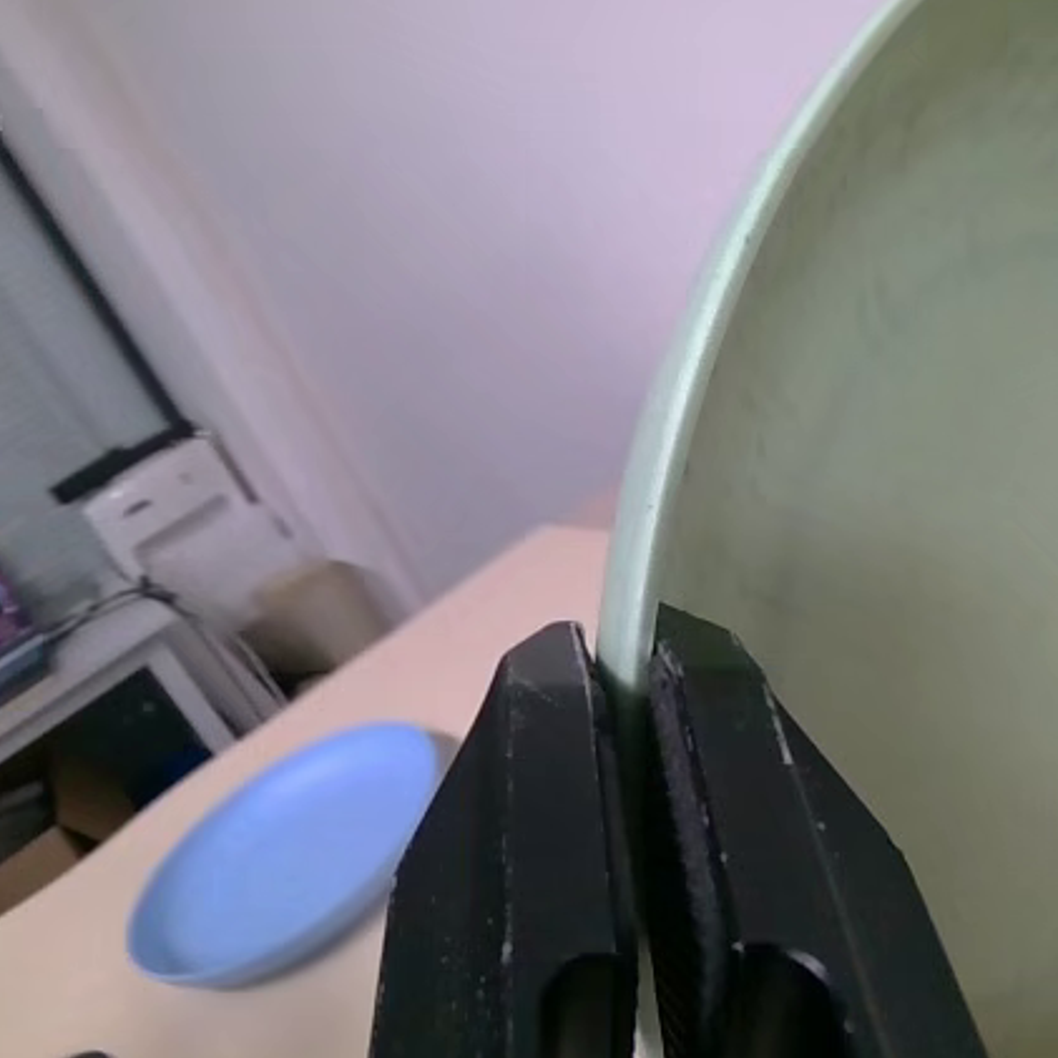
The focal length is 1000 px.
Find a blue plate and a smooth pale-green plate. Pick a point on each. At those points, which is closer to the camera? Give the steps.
Blue plate: pixel (370, 785), depth ≈ 63.7 cm
Smooth pale-green plate: pixel (986, 433), depth ≈ 13.1 cm
Compare the depths: 13.1 < 63.7
Answer: smooth pale-green plate
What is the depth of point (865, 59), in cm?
8.8
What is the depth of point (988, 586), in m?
0.134
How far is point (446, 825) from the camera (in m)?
0.069
